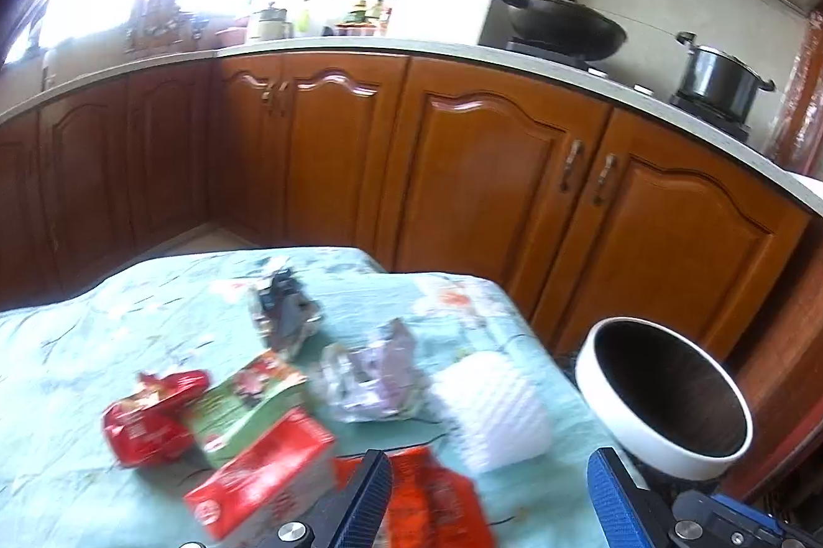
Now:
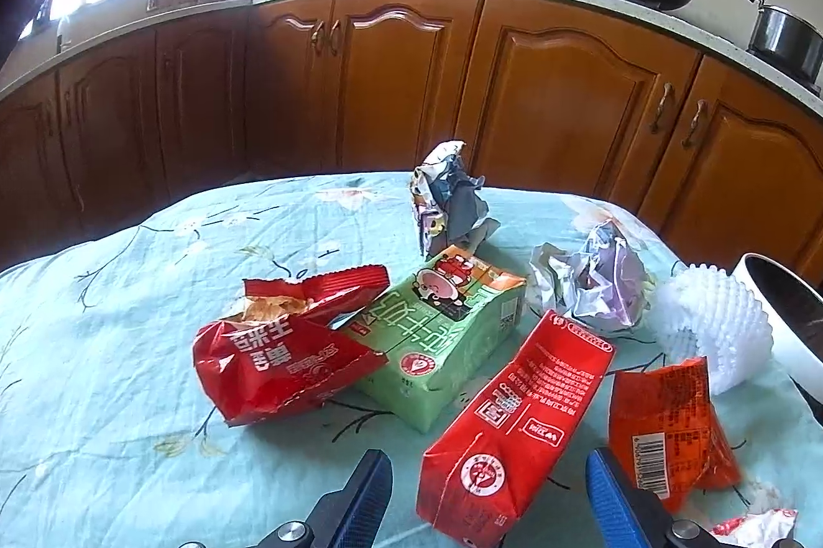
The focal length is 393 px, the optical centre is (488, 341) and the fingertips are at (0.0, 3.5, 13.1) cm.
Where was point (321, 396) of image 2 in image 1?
[168, 454]
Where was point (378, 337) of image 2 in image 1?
[196, 422]
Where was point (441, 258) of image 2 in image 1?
[254, 360]
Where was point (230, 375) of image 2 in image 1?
[121, 438]
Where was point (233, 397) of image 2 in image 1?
[122, 452]
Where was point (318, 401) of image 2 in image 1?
[169, 458]
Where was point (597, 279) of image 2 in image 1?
[372, 374]
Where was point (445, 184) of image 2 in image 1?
[268, 297]
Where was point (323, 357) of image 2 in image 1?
[161, 433]
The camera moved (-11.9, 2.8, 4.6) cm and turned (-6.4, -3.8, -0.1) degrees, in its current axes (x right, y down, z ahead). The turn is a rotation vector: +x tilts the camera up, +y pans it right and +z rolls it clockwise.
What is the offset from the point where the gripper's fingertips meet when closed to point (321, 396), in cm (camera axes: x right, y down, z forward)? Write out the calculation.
Match in image 1: (168, 454)
Lens distortion: too large to triangulate
Estimated depth ≈ 14.9 cm
Right of the camera ≈ -6.8 cm
Down from the camera ≈ 2.2 cm
From the fingertips = (right, down, depth) - fingertips = (-6.8, 2.2, 14.9) - (0.0, 3.5, 13.1) = (-6.8, -1.3, 1.8) cm
Would the fingertips close on that exact spot? no
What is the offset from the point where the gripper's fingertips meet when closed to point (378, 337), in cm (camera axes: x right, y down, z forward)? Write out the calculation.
Match in image 1: (196, 422)
Lens distortion: too large to triangulate
Estimated depth ≈ 15.5 cm
Right of the camera = (x - centre x) · depth / focal length = (378 - 488) · 15.5 / 393 = -4.3 cm
Down from the camera = (y - centre y) · depth / focal length = (337 - 341) · 15.5 / 393 = -0.2 cm
From the fingertips = (right, down, depth) - fingertips = (-4.3, -0.2, 15.5) - (0.0, 3.5, 13.1) = (-4.3, -3.7, 2.4) cm
Would the fingertips close on that exact spot? no
